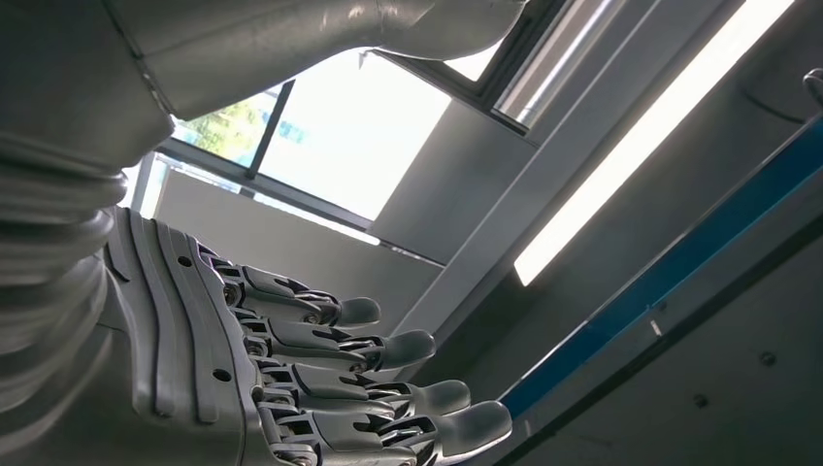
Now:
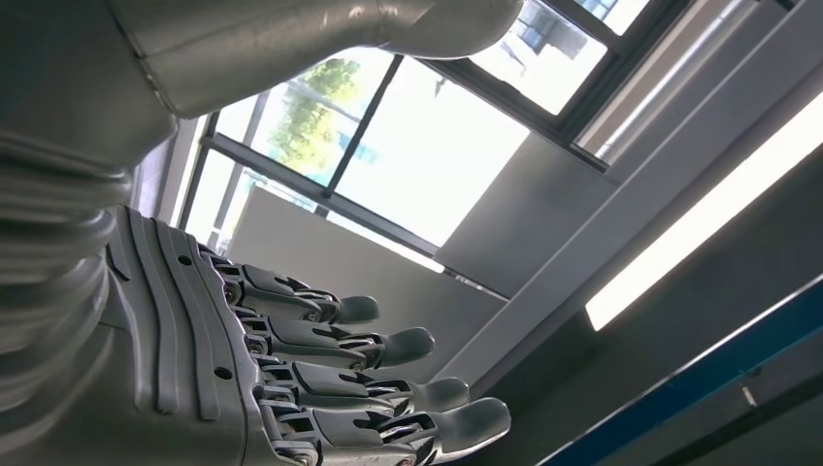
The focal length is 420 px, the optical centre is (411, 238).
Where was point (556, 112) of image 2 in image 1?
[476, 78]
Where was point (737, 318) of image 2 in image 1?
[646, 262]
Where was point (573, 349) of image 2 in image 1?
[508, 306]
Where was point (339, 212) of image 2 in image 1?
[264, 193]
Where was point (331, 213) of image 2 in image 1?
[257, 194]
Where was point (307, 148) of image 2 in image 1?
[227, 129]
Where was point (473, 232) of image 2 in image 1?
[405, 203]
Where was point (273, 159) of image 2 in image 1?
[189, 143]
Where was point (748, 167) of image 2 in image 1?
[646, 122]
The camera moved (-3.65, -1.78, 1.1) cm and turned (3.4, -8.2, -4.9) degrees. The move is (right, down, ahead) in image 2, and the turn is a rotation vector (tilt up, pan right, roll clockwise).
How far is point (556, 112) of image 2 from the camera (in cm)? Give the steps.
Match in image 1: (476, 78)
Lens distortion: small
Without the rotation = (476, 78) rotated by (-3.4, 8.2, 4.9) degrees = (550, 110)
Parallax in x = 550 − 556 = -6 px, too small to triangulate
Depth ≈ 236.6 cm
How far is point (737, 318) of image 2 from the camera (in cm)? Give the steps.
Match in image 1: (646, 262)
Lens distortion: small
Without the rotation = (646, 262) rotated by (-3.4, 8.2, 4.9) degrees = (730, 316)
Parallax in x = 730 − 737 = -7 px, too small to triangulate
Depth ≈ 201.9 cm
